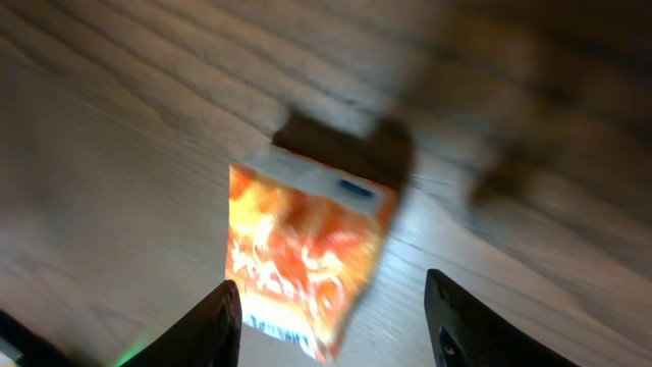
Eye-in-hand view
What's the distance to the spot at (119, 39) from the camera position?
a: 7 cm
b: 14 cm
b
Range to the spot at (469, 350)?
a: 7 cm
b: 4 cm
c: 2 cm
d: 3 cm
a
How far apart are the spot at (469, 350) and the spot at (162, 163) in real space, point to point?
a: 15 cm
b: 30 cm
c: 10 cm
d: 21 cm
a
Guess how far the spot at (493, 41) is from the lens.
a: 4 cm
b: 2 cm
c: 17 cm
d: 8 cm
d
